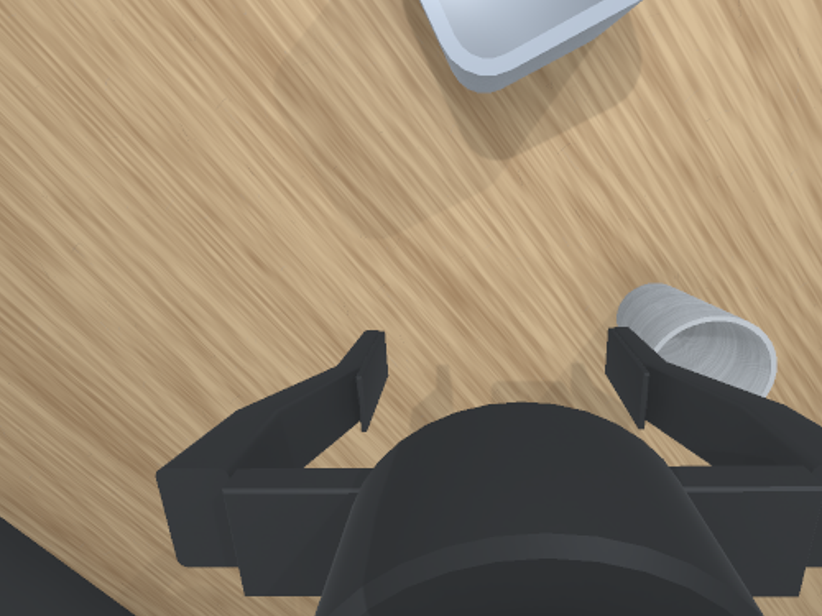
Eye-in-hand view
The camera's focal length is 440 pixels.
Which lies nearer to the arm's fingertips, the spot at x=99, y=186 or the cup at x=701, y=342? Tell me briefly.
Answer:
It's the cup at x=701, y=342 that's closer.
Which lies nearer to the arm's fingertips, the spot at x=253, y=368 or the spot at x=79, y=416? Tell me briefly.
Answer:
It's the spot at x=253, y=368 that's closer.
